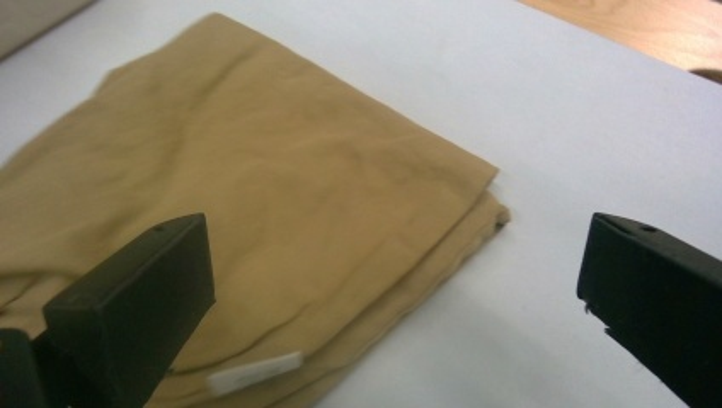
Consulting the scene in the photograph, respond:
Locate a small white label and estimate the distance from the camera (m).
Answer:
[254, 373], 0.119 m

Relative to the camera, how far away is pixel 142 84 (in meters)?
0.171

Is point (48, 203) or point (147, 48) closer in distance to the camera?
point (48, 203)

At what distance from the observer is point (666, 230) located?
0.152m

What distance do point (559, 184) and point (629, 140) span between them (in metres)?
0.044

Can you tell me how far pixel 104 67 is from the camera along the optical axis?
0.225 m

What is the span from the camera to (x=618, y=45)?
19.9 centimetres

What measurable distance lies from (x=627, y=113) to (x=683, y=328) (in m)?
0.151

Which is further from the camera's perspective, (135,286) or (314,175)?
(314,175)

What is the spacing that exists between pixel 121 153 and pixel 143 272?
0.117 m

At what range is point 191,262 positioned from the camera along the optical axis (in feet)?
0.261

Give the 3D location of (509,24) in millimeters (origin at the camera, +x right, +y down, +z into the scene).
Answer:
(87, -104, 212)

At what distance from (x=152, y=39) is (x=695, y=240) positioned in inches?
12.07

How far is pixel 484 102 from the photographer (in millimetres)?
188

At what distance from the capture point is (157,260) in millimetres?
68

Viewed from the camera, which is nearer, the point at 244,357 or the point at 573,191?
the point at 244,357

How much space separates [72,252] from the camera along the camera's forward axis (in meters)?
0.128

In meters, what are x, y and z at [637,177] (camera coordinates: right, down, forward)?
(0.125, -0.012, 0.164)
